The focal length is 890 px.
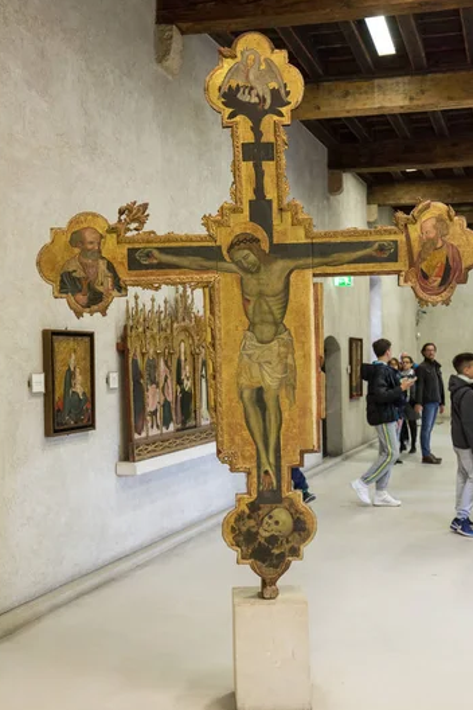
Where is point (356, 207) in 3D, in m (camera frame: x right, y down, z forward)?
(2.26, -2.77, 16.70)

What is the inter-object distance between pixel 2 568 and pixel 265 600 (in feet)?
7.15

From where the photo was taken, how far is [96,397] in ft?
22.2

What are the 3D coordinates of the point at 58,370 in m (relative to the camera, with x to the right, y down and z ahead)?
(-1.23, 0.11, 6.14)

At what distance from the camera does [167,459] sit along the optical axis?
7.57m

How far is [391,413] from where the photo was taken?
936cm

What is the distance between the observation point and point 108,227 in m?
4.11

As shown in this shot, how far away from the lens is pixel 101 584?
6.43 metres

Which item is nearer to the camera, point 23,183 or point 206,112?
point 23,183

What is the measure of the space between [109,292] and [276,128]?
108 centimetres

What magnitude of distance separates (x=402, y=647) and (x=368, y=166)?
10585mm

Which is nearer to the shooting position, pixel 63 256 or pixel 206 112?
pixel 63 256

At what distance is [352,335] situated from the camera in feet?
53.1

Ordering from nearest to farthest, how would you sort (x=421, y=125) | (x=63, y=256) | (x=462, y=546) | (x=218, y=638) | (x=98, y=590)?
1. (x=63, y=256)
2. (x=218, y=638)
3. (x=98, y=590)
4. (x=462, y=546)
5. (x=421, y=125)

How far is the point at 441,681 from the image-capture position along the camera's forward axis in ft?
14.4

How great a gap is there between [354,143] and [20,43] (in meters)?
9.48

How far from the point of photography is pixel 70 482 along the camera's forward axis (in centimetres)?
637

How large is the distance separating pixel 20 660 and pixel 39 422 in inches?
65.5

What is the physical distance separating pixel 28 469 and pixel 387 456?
15.2 feet

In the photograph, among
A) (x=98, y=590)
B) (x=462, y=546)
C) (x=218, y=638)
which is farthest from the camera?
(x=462, y=546)

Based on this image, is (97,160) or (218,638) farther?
(97,160)

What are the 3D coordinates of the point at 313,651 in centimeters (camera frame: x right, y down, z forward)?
(43, 164, 489)

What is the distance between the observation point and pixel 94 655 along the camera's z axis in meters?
4.88
